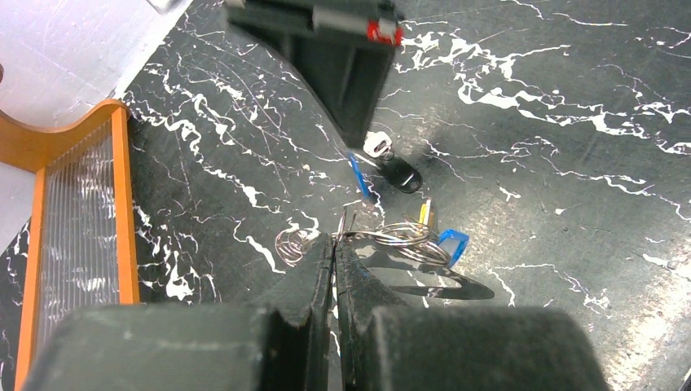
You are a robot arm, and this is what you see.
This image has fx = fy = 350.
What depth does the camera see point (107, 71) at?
Roughly 21.7 inches from the viewpoint.
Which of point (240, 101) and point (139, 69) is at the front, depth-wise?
Point (240, 101) is the nearer one.
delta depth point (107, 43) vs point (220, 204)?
About 5.9 inches further away.
